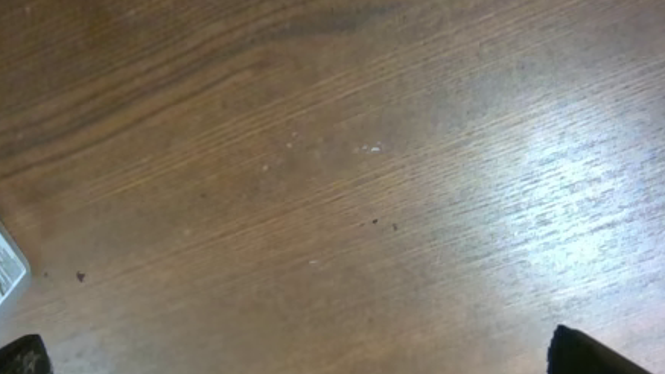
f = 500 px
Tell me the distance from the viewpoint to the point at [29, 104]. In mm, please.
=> 224 millimetres.
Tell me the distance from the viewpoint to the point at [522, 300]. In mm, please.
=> 296 millimetres.
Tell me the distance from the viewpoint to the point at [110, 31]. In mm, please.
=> 215 millimetres.
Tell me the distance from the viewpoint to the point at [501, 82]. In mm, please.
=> 244 millimetres.
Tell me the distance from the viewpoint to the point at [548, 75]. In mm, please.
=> 245 millimetres.
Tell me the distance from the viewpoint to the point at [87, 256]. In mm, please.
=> 258 millimetres.
